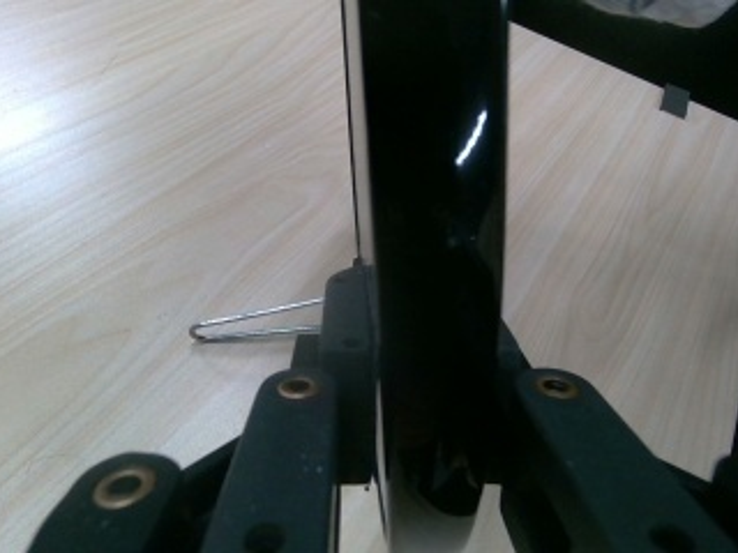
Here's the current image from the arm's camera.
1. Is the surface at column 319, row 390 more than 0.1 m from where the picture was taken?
no
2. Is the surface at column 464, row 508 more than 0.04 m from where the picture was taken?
yes
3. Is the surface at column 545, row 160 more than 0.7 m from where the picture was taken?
no
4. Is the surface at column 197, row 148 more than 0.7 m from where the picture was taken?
no
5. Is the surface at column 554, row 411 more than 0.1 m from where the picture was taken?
no
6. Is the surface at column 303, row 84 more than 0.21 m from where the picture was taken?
yes
